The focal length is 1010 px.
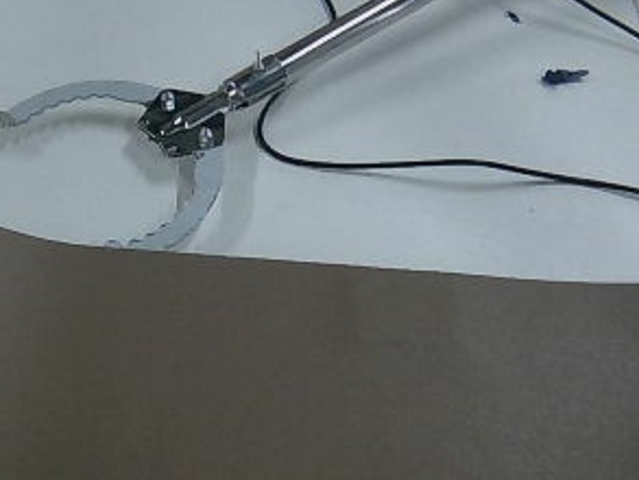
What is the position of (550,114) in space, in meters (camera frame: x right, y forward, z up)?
(0.132, 0.622, 0.072)

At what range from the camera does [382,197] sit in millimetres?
560

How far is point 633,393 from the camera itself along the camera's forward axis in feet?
1.185

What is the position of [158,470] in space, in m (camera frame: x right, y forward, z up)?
(-0.051, 0.315, -0.073)

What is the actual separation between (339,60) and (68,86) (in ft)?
0.550

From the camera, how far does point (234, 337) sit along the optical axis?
0.353m

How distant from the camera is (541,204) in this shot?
22.52 inches

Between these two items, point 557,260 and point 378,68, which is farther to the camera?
point 378,68

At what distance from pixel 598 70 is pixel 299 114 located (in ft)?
0.625

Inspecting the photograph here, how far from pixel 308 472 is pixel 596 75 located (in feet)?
1.336

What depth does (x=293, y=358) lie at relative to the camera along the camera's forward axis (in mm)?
351

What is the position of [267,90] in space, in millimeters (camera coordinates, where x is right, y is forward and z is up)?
(-30, 574, 83)

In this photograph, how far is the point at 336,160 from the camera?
575 mm

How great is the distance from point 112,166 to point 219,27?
5.49 inches

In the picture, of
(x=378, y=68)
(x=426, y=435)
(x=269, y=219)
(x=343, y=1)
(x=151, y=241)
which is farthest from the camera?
(x=343, y=1)

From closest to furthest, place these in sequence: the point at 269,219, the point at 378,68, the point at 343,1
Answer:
1. the point at 269,219
2. the point at 378,68
3. the point at 343,1

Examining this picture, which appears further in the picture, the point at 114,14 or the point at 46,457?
the point at 114,14

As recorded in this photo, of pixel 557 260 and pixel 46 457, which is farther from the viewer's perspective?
pixel 557 260

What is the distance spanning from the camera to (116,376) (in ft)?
1.101

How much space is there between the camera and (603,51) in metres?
0.668

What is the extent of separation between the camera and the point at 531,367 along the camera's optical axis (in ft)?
1.189

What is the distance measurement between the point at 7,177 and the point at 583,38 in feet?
1.212

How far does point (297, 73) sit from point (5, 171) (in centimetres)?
17.3
